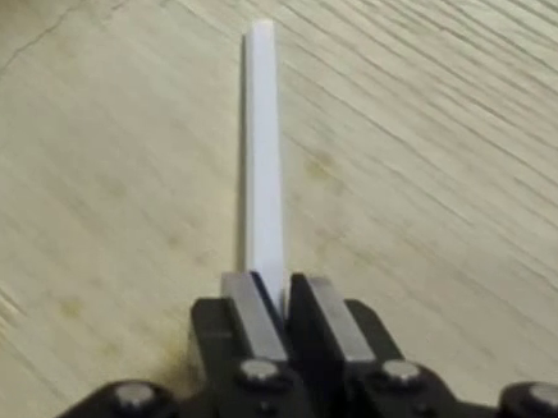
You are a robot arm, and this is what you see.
1. Give me the range from the camera to the pale wooden plate at column 17, row 188. Report lengths in inches.
7.4 in
2. Give me the range from the camera to the white spoon at column 263, row 138. Report lengths in inches.
7.5 in
3. Give me the range from the camera to pixel column 94, row 24. Report lengths in inches.
7.4 in
4. Give me the range from the camera to pixel column 252, row 353. Report lengths in inches.
5.6 in
5. Give me the range from the camera to pixel column 389, row 249. Report lengths in inches.
7.6 in
